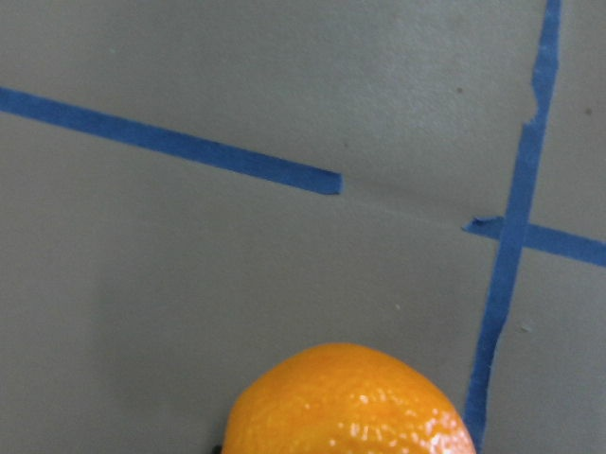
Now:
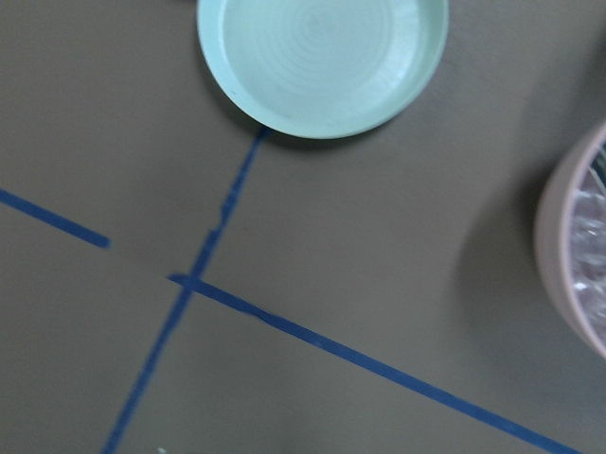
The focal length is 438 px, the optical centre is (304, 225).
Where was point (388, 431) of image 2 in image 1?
out of view
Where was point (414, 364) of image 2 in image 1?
out of view
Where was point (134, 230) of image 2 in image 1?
[385, 151]
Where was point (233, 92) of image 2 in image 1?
out of view
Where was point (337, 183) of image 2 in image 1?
out of view
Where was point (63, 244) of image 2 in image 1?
[253, 202]
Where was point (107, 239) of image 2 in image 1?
[334, 175]
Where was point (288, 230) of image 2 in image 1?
out of view
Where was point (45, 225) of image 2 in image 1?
[212, 173]
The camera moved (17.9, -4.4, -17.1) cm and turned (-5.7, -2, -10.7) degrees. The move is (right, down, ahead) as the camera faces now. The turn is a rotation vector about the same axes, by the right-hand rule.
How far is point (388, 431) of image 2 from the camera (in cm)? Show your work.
Same point in image 1: out of view, so can't triangulate
Estimated depth ≈ 34.7 cm
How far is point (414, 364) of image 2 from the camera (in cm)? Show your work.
Same point in image 1: out of view, so can't triangulate
Estimated depth ≈ 34.7 cm
